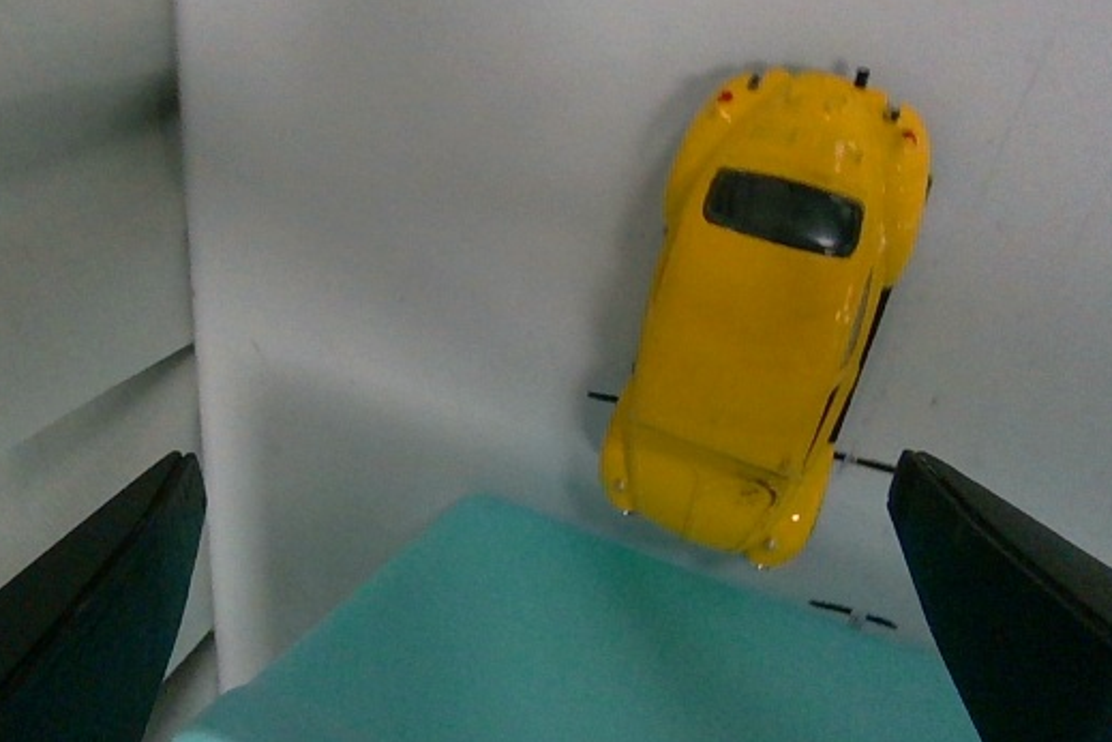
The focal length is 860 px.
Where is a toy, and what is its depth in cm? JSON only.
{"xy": [768, 305], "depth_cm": 15.4}
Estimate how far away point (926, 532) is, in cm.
9.3
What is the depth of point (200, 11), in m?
0.239
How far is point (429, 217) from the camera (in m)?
0.226
